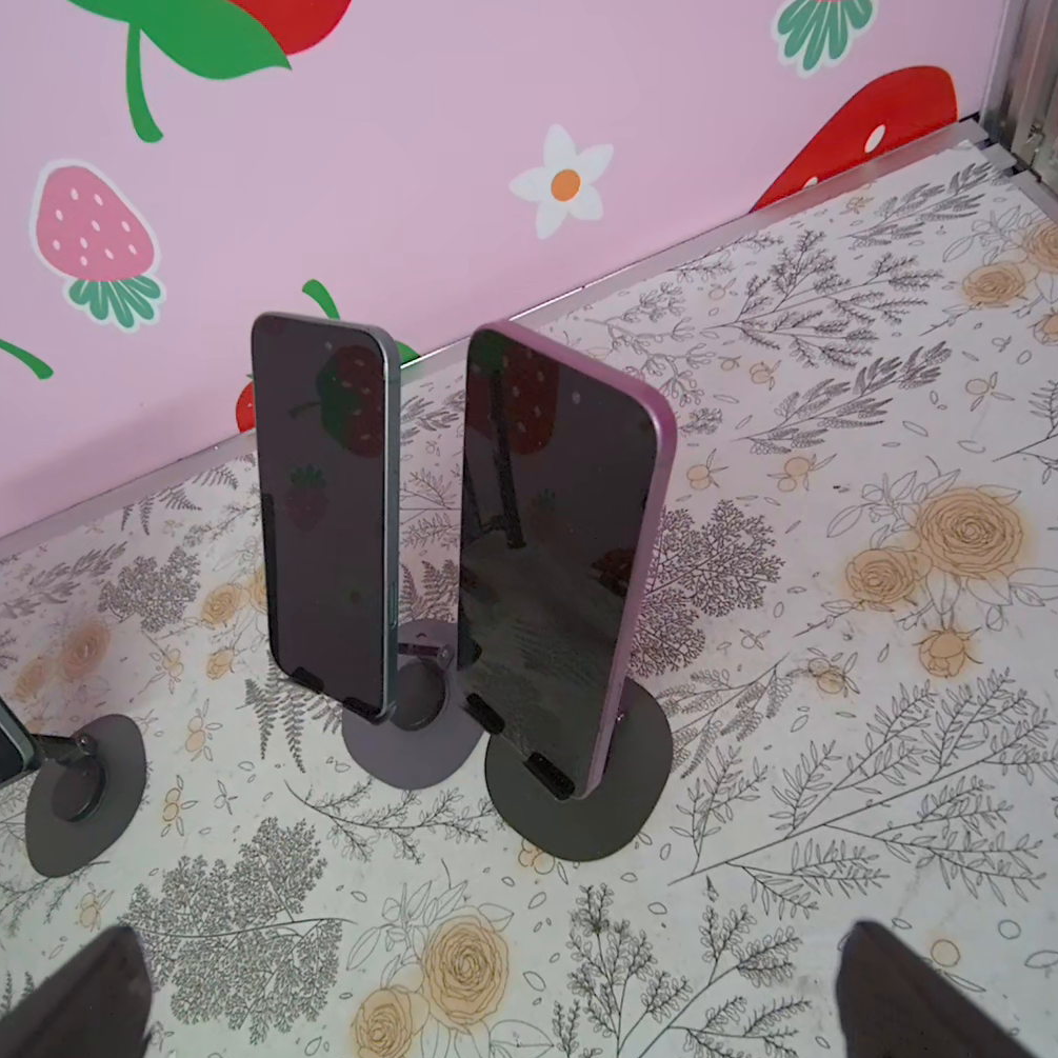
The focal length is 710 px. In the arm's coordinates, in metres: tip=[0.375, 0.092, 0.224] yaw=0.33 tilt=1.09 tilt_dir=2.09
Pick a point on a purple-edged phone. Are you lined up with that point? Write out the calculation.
Purple-edged phone: at (556, 562)
Where the gripper would land if lowered straight down: (678, 1035)
Offset right in the image ≈ -0.003 m
Offset up in the image ≈ 0.109 m
Image right, in the arm's axes = (cos(yaw), sin(yaw)) = (cos(0.33), sin(0.33)) = (0.946, 0.324)
Image up, in the arm's axes = (-sin(yaw), cos(yaw)) = (-0.324, 0.946)
Move = offset right * image right + offset up * image up = -0.003 * (0.946, 0.324) + 0.109 * (-0.324, 0.946) = (-0.038, 0.102) m
New position = tip + move = (0.375, 0.092) + (-0.038, 0.102) = (0.337, 0.194) m
Length of the move = sqrt((-0.038)^2 + 0.102^2) = 0.109 m
Lined up (within 0.02 m)? 0.109 >= 0.02, so no
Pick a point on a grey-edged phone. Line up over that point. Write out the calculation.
Grey-edged phone: at (323, 518)
Where the gripper would land if lowered straight down: (678, 1035)
Offset right in the image ≈ -0.098 m
Offset up in the image ≈ 0.159 m
Image right, in the arm's axes = (cos(yaw), sin(yaw)) = (cos(0.33), sin(0.33)) = (0.946, 0.324)
Image up, in the arm's axes = (-sin(yaw), cos(yaw)) = (-0.324, 0.946)
Move = offset right * image right + offset up * image up = -0.098 * (0.946, 0.324) + 0.159 * (-0.324, 0.946) = (-0.144, 0.119) m
New position = tip + move = (0.375, 0.092) + (-0.144, 0.119) = (0.231, 0.211) m
Length of the move = sqrt((-0.144)^2 + 0.119^2) = 0.187 m
Lined up to begin with (within 0.02 m)? 0.187 >= 0.02, so no
